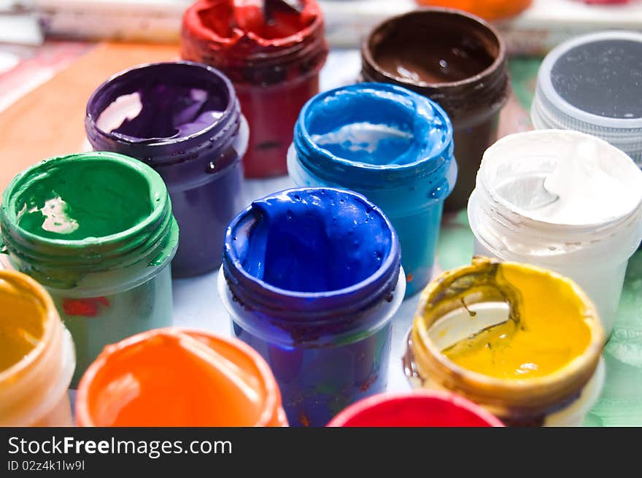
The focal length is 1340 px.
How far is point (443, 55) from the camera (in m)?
0.306
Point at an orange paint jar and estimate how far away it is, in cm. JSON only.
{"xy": [179, 383], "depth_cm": 20.9}
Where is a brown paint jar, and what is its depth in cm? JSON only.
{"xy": [446, 76], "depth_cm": 30.3}
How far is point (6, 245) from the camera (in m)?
0.236
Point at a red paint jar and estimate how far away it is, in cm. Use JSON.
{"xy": [415, 411], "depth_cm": 19.8}
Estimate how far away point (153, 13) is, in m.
0.343
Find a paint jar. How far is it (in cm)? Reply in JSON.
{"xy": [314, 295], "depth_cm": 21.8}
